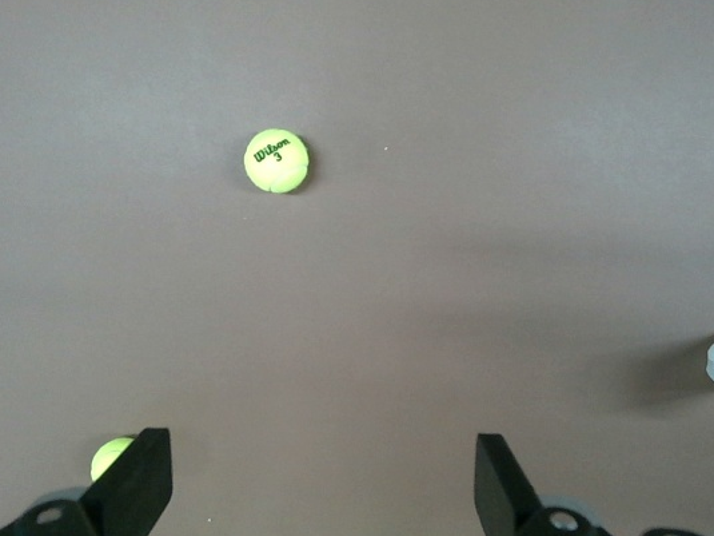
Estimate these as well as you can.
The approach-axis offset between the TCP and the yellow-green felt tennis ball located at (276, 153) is 387 millimetres.
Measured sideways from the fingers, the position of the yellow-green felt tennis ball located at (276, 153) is 73 millimetres left.
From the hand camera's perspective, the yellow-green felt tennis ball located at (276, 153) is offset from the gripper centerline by 146 millimetres up.
